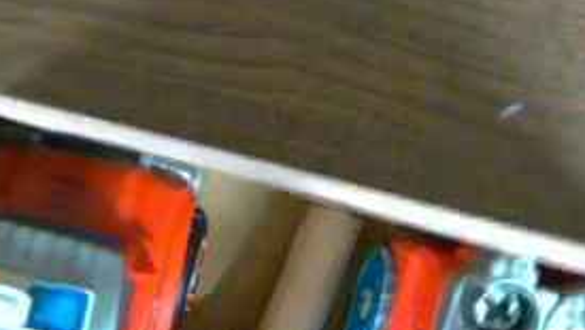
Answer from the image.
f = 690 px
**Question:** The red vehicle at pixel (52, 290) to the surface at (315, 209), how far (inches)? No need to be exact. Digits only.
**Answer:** 3

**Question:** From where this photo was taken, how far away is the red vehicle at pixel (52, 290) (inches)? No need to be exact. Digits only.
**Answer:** 5

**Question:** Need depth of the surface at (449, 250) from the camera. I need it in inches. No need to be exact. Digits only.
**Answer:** 6

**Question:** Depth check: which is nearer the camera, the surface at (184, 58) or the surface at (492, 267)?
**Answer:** surface at (492, 267)

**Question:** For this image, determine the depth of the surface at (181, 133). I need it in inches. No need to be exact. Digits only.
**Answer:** 8

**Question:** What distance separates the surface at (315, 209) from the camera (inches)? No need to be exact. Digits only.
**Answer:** 8

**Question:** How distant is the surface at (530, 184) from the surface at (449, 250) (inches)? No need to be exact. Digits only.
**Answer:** 2

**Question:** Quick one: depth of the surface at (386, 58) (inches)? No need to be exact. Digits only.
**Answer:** 8

